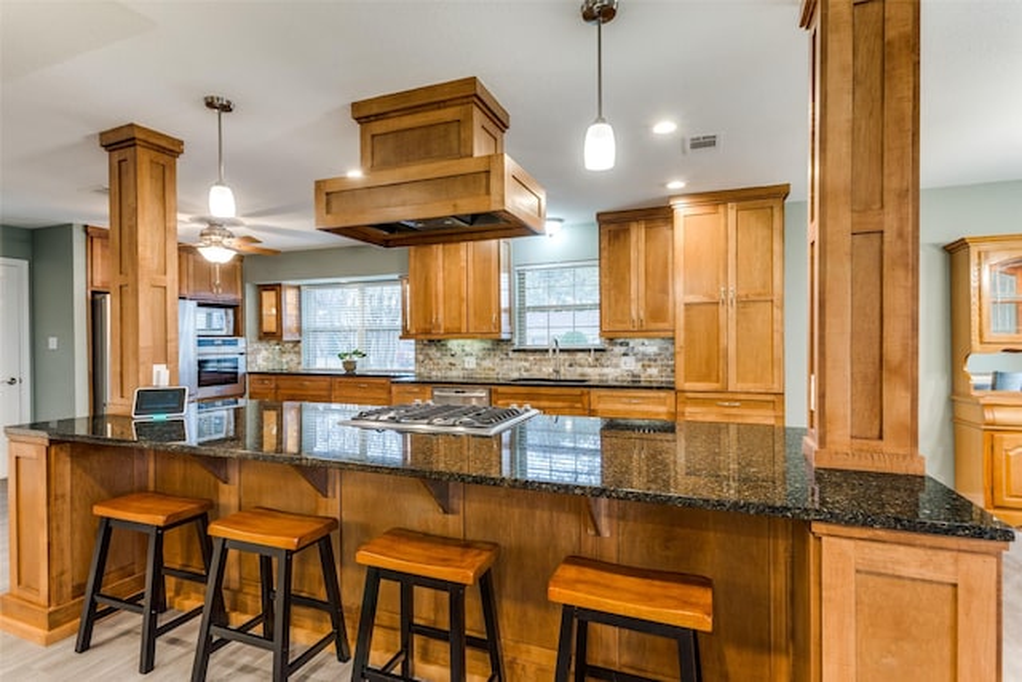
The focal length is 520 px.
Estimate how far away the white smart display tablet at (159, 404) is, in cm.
249.8
